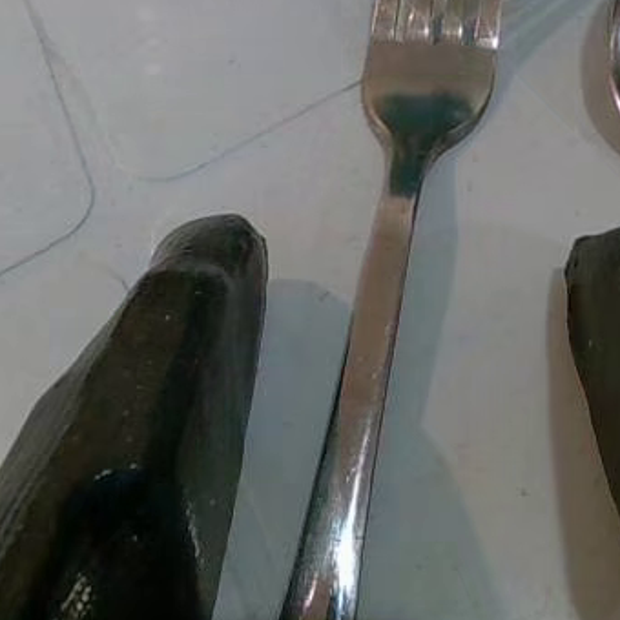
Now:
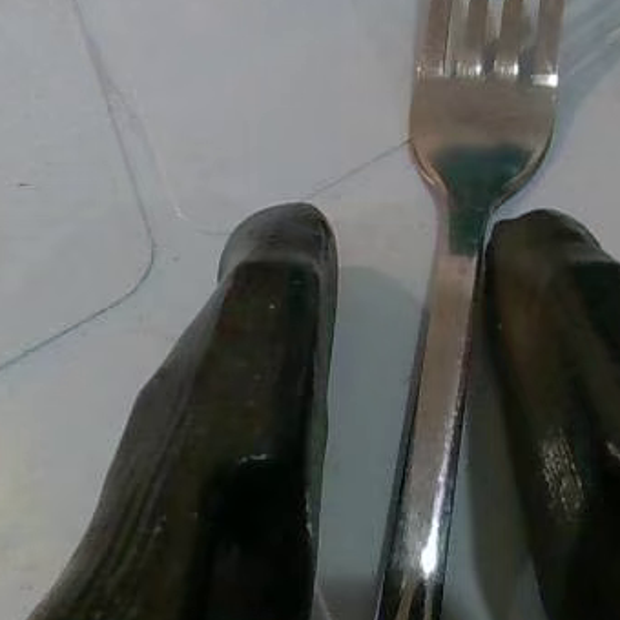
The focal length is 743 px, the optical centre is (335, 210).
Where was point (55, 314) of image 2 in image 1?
[0, 253]
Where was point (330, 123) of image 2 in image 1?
[258, 82]
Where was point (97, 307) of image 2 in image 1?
[40, 246]
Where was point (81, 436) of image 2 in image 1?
[23, 355]
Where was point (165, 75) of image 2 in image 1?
[105, 45]
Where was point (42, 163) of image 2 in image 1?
out of view
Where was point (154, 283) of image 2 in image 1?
[93, 224]
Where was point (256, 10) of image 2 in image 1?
out of view
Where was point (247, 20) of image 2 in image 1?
out of view
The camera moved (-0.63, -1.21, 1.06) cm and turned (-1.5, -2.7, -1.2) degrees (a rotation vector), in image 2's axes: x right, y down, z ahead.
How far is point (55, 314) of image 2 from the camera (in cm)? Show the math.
Same point in image 1: (0, 253)
Lens distortion: small
Without the rotation = (0, 253) rotated by (1.5, 2.7, 1.2) degrees = (41, 226)
Disparity in y = 226 - 314 = -88 px
Pixels from centre = 226 - 210 = 16 px
Depth = (focal length × move down - pixels from centre × move ahead) / disparity = (743 × (-1.21) - 16 × 1.06) / (-88) = (-899.03 - 16.96) / (-88) = -915.99 / (-88) = 10.4 cm
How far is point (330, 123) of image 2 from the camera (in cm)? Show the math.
Same point in image 1: (258, 82)
Lens distortion: small
Without the rotation = (258, 82) rotated by (1.5, 2.7, 1.2) degrees = (296, 61)
Disparity in y = 61 - 123 = -62 px
Pixels from centre = 61 - 210 = -149 px
Depth = (focal length × move down - pixels from centre × move ahead) / disparity = (743 × (-1.21) - (-149) × 1.06) / (-62) = (-899.03 - (-157.94)) / (-62) = -741.09 / (-62) = 12.0 cm
